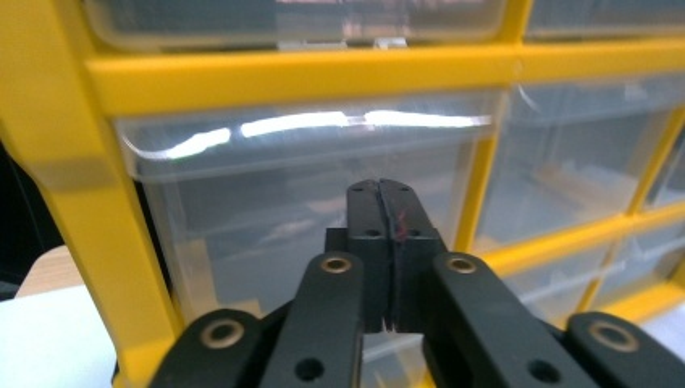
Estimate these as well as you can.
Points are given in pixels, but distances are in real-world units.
Point <159, 54> lies at a distance from point <353, 26> of about 5.0 cm.
Of the pair point <508, 113> and point <298, 80>, the one farther out is point <508, 113>.
Point <123, 81> has a depth from the camera of 7.5 cm.
distance from point <96, 156> to point <123, 81> is roughly 1.7 cm
The camera's distance to point <96, 156> comes out to 7.7 cm.
